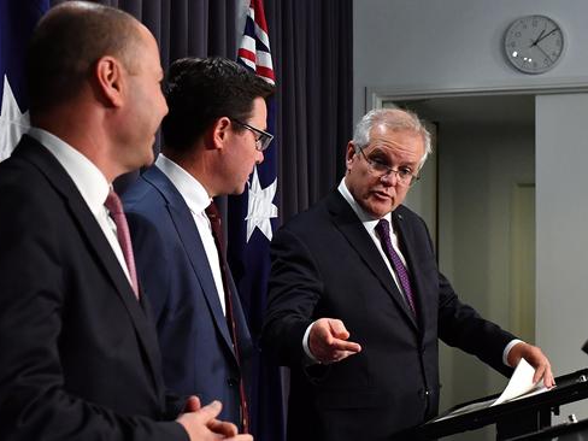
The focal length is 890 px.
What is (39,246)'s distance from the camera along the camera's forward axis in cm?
95

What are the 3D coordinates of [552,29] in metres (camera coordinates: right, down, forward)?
(1.18, -0.87, 4.11)

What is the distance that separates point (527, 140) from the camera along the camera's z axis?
589cm

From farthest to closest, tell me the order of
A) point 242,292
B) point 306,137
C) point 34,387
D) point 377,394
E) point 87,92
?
point 306,137 > point 242,292 > point 377,394 > point 87,92 > point 34,387

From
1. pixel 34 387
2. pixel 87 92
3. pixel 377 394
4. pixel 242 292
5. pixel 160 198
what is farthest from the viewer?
pixel 242 292

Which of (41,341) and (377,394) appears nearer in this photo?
(41,341)

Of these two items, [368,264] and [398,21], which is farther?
[398,21]

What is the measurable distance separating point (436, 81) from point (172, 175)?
282 cm

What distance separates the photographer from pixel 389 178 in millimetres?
2286

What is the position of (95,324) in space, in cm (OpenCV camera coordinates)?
(-23, 12, 101)

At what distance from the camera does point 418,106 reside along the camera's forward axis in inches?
192

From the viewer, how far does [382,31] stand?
4.39 m

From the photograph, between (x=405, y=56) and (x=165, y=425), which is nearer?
(x=165, y=425)

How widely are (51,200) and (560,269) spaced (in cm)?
352

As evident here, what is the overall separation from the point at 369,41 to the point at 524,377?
2819 mm

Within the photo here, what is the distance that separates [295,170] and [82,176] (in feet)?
8.19

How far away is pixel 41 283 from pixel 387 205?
57.4 inches

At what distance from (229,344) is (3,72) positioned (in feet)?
2.10

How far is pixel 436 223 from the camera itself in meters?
5.88

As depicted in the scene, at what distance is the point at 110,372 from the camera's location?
1.03 metres

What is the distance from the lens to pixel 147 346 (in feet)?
3.60

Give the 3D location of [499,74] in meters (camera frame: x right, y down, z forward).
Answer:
(0.96, -0.69, 4.21)

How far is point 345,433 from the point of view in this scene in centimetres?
212
